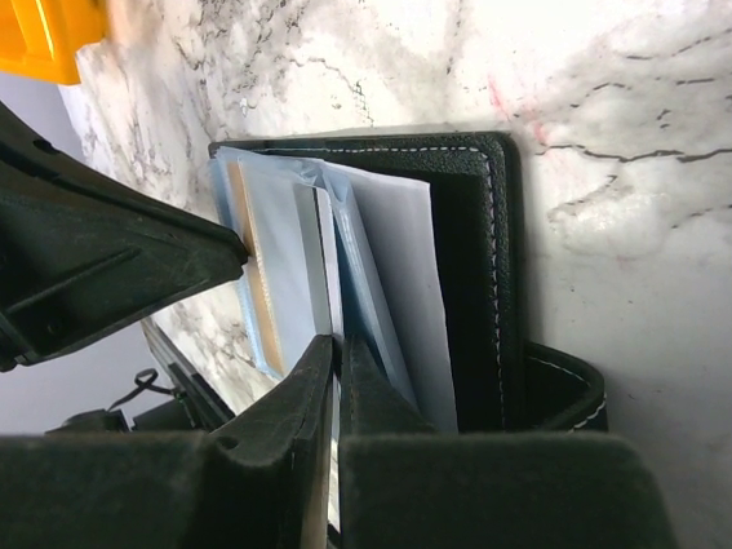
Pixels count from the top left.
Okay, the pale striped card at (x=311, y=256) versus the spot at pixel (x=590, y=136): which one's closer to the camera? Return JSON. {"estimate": "spot at pixel (x=590, y=136)"}
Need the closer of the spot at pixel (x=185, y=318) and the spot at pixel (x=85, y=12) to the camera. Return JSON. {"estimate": "spot at pixel (x=85, y=12)"}
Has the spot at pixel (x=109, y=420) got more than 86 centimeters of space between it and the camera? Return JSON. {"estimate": false}
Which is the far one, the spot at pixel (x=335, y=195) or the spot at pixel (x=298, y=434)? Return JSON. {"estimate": "spot at pixel (x=335, y=195)"}
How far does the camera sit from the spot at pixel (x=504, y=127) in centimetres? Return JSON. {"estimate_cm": 8.8}
